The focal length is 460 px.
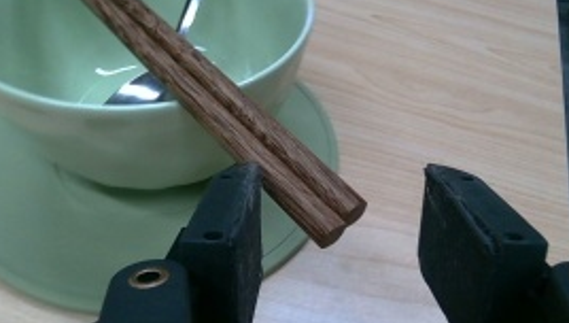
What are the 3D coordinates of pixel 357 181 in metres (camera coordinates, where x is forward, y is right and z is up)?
(0.206, 0.033, -0.009)

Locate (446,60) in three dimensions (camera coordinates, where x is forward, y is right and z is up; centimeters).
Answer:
(27.6, 9.8, 6.0)

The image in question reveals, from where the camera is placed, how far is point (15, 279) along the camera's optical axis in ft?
0.524

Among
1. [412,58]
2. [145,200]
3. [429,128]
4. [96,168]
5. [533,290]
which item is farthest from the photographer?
[412,58]

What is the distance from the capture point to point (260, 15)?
0.205 meters

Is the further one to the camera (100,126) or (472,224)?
(100,126)

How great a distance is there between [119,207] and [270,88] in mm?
81

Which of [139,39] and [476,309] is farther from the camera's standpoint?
[139,39]

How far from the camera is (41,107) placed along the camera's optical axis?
0.125 metres

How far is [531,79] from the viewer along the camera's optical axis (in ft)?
0.885

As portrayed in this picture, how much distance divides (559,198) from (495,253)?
0.168m

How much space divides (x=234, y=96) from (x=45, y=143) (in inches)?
2.95

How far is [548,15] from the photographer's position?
1.060 feet

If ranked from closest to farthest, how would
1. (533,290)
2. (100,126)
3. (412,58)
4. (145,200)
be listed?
(533,290) < (100,126) < (145,200) < (412,58)

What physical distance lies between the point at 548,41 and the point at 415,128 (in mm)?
142

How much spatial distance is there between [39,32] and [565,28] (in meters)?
1.838

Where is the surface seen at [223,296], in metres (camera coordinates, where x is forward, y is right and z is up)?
(0.073, -0.010, -0.022)

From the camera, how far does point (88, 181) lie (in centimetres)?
19.0

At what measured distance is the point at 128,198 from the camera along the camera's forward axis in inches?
7.27

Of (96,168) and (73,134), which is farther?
(96,168)

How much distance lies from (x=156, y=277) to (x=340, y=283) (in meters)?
0.113

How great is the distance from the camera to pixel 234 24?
21.6 centimetres

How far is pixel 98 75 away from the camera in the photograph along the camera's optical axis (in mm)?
216
